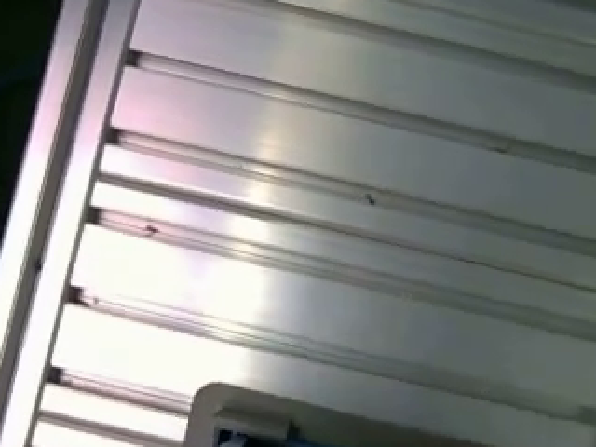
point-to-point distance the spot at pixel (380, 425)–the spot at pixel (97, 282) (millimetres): 152
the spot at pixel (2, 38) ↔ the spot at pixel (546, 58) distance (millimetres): 1082
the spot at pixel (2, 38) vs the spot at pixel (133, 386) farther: spot at pixel (2, 38)
